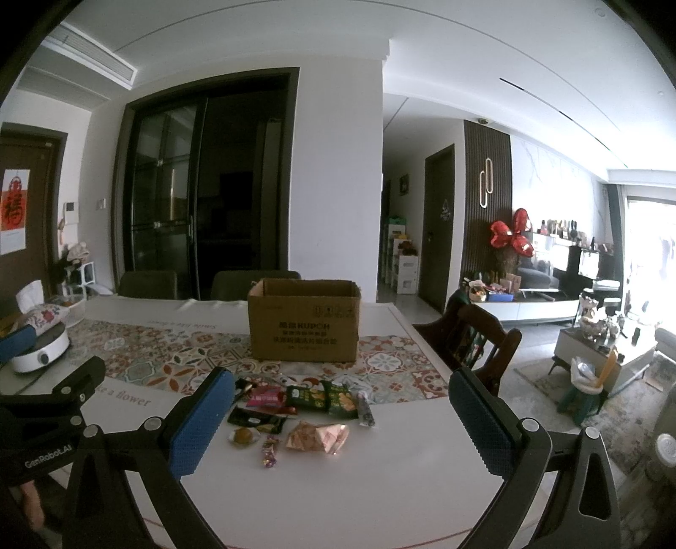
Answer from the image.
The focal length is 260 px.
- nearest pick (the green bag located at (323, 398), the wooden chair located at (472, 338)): The green bag.
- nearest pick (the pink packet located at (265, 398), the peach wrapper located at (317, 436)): The peach wrapper.
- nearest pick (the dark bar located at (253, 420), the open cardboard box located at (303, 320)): The dark bar.
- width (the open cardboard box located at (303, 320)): 22.7 centimeters.
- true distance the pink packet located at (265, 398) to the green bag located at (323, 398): 9.3 centimeters.
